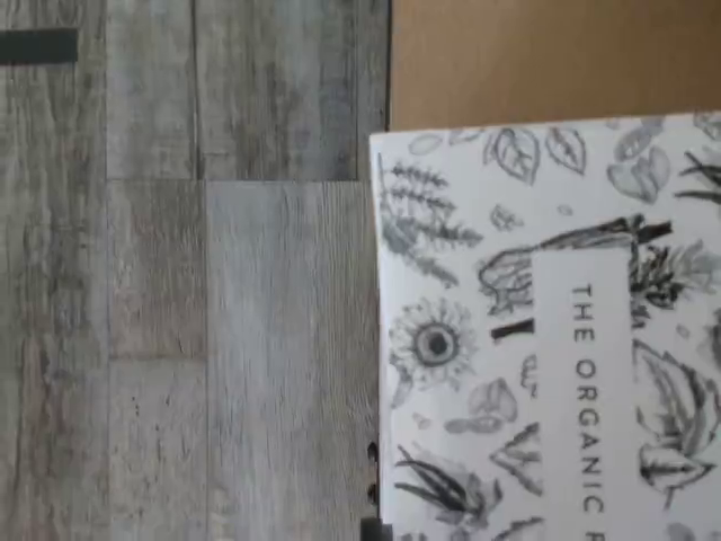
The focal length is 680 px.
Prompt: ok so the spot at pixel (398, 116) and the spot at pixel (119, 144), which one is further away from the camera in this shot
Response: The spot at pixel (119, 144)

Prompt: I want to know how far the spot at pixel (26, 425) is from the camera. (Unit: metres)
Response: 0.373 m

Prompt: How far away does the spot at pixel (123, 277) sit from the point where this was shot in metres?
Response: 0.369 m

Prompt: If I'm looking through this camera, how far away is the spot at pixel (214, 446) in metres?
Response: 0.371 m

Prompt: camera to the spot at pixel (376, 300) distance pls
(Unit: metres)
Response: 0.368 m

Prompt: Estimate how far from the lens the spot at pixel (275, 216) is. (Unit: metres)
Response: 0.367 m

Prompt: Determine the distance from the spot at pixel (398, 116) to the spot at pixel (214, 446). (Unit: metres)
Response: 0.204 m

